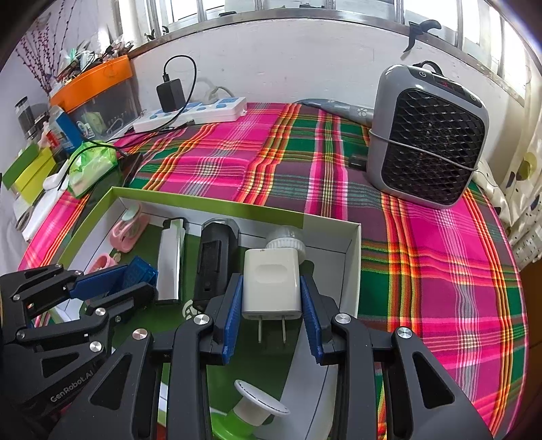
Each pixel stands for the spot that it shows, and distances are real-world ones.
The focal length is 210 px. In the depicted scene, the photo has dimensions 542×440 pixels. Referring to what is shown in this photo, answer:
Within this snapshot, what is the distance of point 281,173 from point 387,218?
11.3 cm

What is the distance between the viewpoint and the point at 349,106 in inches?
11.53

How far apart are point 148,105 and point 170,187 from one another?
1.548 ft

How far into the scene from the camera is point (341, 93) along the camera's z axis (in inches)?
13.23

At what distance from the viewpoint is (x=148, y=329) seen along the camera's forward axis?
0.118m

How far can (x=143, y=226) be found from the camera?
17.7 cm

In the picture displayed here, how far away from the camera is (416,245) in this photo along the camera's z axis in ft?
0.488

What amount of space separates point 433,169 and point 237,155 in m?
0.215

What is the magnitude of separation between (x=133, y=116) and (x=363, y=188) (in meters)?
0.638

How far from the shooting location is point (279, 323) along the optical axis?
4.77 inches

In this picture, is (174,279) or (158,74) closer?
(174,279)

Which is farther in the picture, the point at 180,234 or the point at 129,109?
the point at 129,109

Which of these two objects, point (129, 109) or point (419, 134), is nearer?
point (419, 134)

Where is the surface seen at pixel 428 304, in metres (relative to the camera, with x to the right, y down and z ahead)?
(0.120, 0.058, 0.116)

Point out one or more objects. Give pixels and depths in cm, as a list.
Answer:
- power strip [196, 112]: 32.2 cm
- grey fan heater [427, 135]: 12.3 cm
- white plug charger [271, 284]: 10.9 cm
- round white ribbed cap [285, 240]: 13.0 cm

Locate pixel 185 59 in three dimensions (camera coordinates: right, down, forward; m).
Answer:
(-0.199, -0.397, 0.345)

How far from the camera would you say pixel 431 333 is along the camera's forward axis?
0.332 feet

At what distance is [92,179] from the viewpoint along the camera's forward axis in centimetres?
22.6
